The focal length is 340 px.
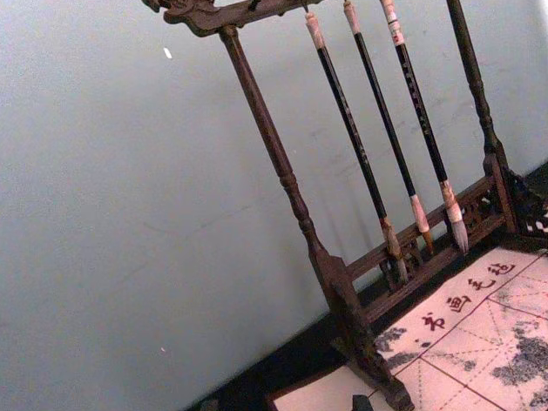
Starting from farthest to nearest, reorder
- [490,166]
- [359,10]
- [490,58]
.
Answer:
[490,58] → [359,10] → [490,166]

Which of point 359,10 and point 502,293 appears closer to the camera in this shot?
point 502,293

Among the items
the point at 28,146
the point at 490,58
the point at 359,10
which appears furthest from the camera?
the point at 490,58

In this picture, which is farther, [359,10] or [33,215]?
[359,10]

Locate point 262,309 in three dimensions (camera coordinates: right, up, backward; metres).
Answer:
(-0.014, -0.127, -0.421)

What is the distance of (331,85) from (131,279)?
0.279 m

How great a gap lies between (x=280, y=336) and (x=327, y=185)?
0.199 meters

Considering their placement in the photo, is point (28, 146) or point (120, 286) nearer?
point (28, 146)

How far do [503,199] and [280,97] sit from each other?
0.845 ft

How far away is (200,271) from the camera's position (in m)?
0.385

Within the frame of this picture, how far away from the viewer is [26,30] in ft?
0.956

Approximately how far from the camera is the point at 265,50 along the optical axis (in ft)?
1.184

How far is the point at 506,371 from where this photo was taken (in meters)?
0.223

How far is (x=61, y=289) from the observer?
0.342 m

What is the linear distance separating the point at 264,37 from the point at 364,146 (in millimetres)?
175

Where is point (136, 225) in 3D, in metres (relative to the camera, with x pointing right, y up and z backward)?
(-0.141, -0.020, -0.354)

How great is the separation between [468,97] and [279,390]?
0.440 metres

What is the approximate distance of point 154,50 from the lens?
0.327m

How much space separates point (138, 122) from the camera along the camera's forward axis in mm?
335

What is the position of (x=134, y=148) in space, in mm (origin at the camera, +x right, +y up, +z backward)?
(-138, 56, -338)

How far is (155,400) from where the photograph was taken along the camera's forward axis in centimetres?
39.7

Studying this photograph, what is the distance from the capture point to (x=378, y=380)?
0.835 ft

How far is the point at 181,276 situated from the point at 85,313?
101mm
